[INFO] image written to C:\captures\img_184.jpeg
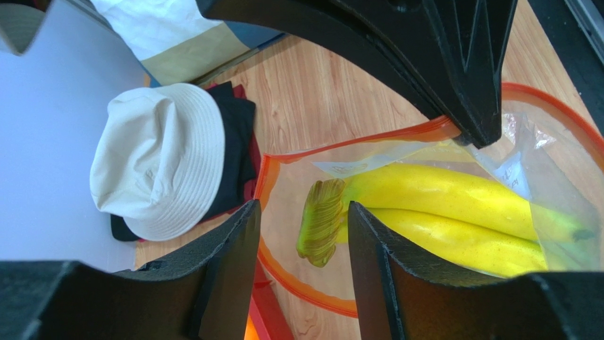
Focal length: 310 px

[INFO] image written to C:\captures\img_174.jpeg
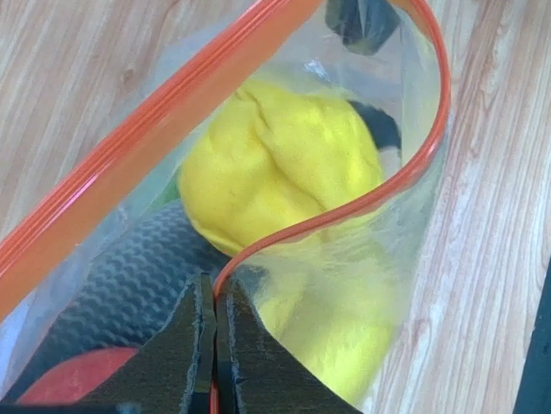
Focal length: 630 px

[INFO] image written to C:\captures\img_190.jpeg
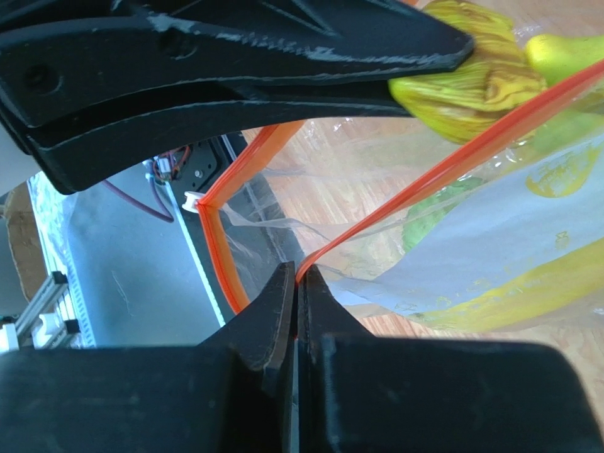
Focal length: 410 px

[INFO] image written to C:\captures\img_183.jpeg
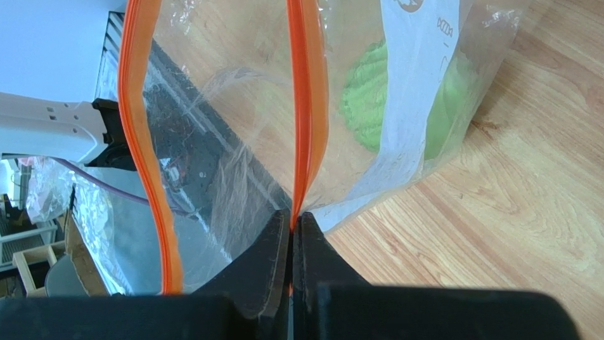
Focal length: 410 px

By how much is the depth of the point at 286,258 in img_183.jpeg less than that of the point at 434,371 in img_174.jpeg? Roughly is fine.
24 cm
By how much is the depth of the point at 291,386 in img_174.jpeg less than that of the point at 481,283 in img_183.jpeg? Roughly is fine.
26 cm
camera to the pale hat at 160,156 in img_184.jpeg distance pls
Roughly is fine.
46 cm
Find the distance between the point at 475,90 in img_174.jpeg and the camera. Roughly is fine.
37 cm
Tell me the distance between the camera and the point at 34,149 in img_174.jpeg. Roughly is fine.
36 cm
